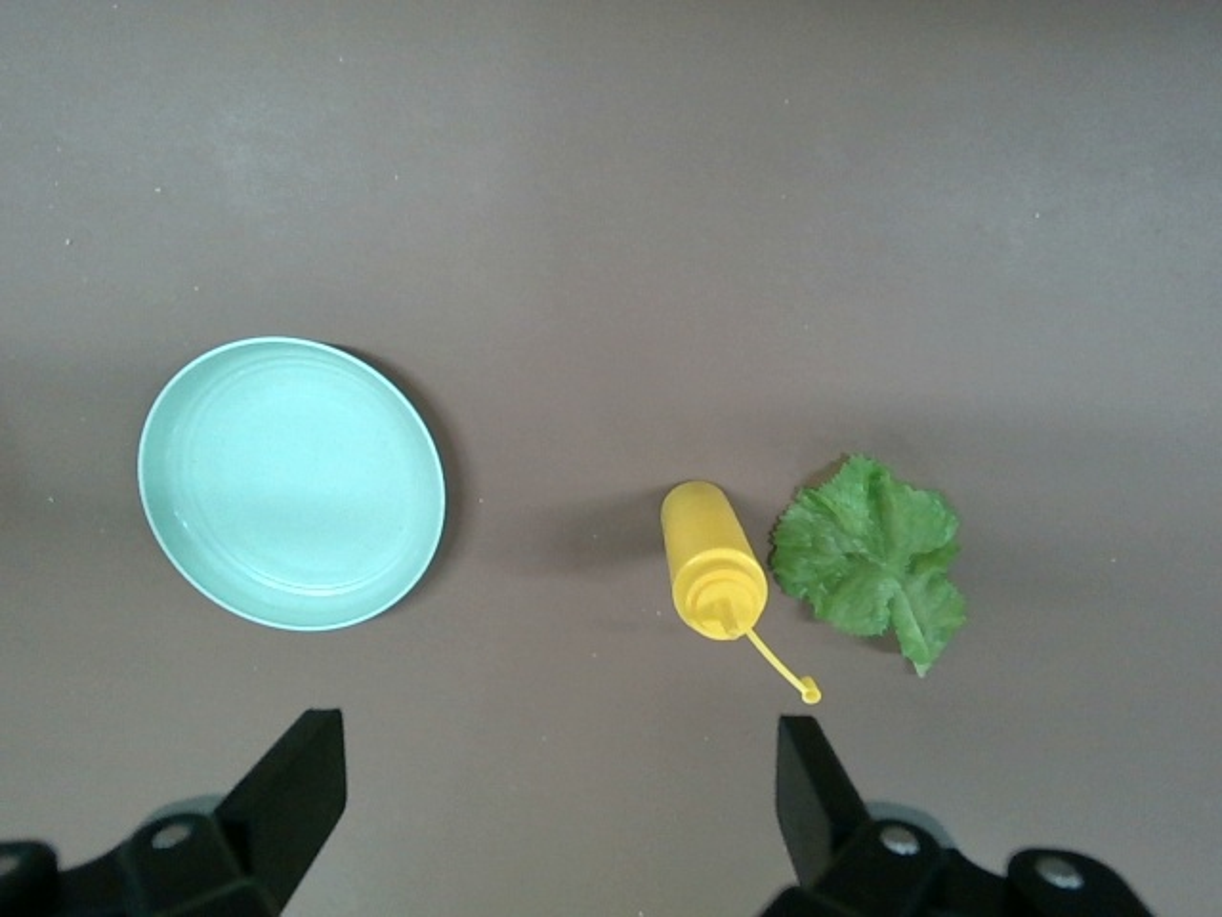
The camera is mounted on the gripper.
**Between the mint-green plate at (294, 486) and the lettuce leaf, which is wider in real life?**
The mint-green plate.

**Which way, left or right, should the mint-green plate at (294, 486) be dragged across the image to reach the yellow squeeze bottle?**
Right.

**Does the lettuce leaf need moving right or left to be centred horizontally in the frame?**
Left.

